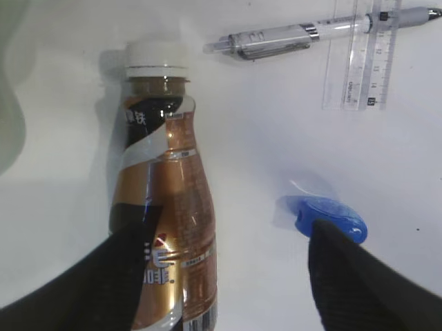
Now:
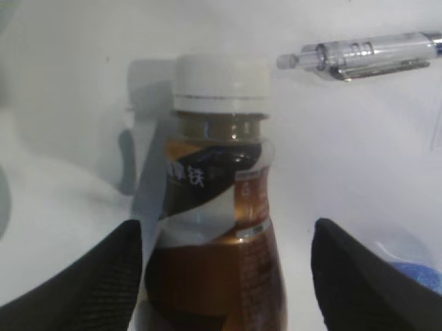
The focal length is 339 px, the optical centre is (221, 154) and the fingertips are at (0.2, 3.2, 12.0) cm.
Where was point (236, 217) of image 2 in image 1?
[168, 144]
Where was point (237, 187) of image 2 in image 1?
[167, 125]
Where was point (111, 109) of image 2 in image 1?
[89, 84]
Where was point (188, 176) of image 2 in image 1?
[135, 119]
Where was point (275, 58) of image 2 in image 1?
[202, 46]
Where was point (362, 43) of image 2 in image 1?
[257, 33]
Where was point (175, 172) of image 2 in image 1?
[128, 118]
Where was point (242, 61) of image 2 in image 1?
[168, 43]
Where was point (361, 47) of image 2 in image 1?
[256, 36]
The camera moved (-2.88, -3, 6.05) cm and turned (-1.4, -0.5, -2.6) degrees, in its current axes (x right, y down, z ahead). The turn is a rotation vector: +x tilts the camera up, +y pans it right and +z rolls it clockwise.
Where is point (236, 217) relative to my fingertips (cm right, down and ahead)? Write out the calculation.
Same point in image 1: (168, 144)
Lens distortion: small
Without the rotation = (168, 144) rotated by (1.4, 0.5, 2.6) degrees = (172, 133)
Disparity in y = 133 − 217 = -84 px
Pixels from centre = 133 − 154 = -21 px
Depth = (focal length × move down − pixels from centre × move ahead) ÷ disparity = (339 × (-3) − (-21) × 6.05) ÷ (-84) = (-1017 − (-127.05)) ÷ (-84) = -889.95 ÷ (-84) = 10.6 cm
Right of the camera = (x − centre x) × depth ÷ focal length = (236 − 221) × 10.6 ÷ 339 = 0.5 cm
Down from the camera = (y − centre y) × depth ÷ focal length = (217 − 154) × 10.6 ÷ 339 = 2.0 cm
Offset = (right, down, depth) − fingertips = (0.5, 2.0, 10.6) − (0.2, 3.2, 12.0) = (0.3, -1.2, -1.4) cm
Would closing now pinch that exact spot? maybe
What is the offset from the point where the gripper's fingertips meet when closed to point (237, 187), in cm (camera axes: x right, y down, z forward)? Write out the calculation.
Same point in image 1: (167, 125)
Lens distortion: small
Without the rotation = (167, 125) rotated by (1.4, 0.5, 2.6) degrees = (171, 114)
Disparity in y = 114 − 187 = -73 px
Pixels from centre = 114 − 154 = -40 px
Depth = (focal length × move down − pixels from centre × move ahead) ÷ disparity = (339 × (-3) − (-40) × 6.05) ÷ (-73) = (-1017 − (-242)) ÷ (-73) = -775 ÷ (-73) = 10.6 cm
Right of the camera = (x − centre x) × depth ÷ focal length = (237 − 221) × 10.6 ÷ 339 = 0.5 cm
Down from the camera = (y − centre y) × depth ÷ focal length = (187 − 154) × 10.6 ÷ 339 = 1.0 cm
Offset = (right, down, depth) − fingertips = (0.5, 1.0, 10.6) − (0.2, 3.2, 12.0) = (0.3, -2.2, -1.4) cm
Would closing now pinch that exact spot? no
